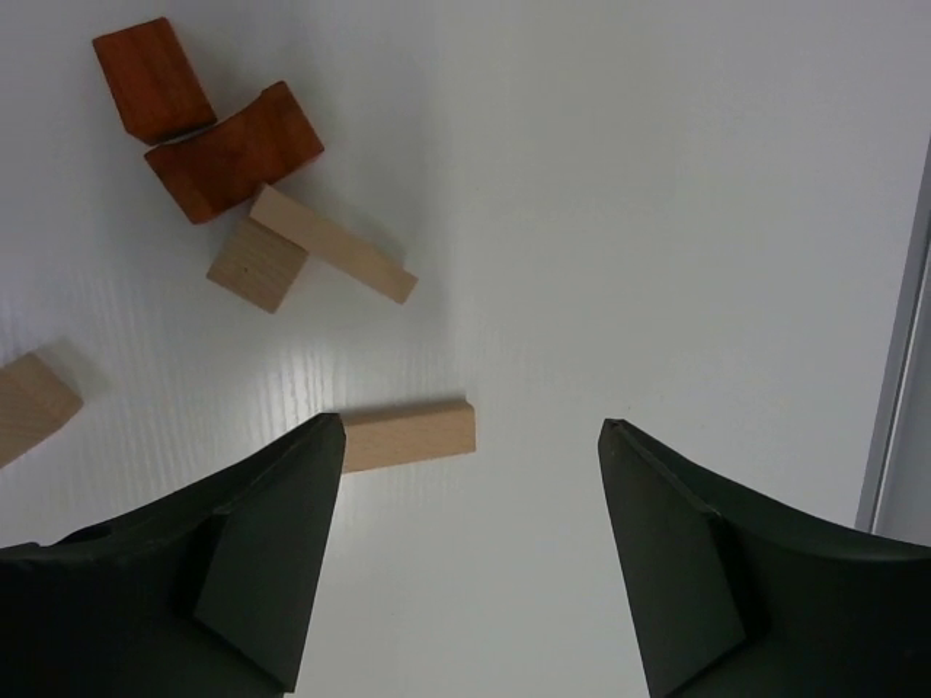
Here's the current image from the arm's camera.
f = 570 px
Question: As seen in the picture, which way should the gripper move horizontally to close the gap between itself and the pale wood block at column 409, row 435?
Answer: Left.

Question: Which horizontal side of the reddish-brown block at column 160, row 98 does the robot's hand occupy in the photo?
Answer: Right.

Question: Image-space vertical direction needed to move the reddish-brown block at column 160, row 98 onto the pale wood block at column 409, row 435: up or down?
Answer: Down.

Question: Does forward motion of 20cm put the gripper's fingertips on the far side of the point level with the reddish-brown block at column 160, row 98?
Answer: Yes.

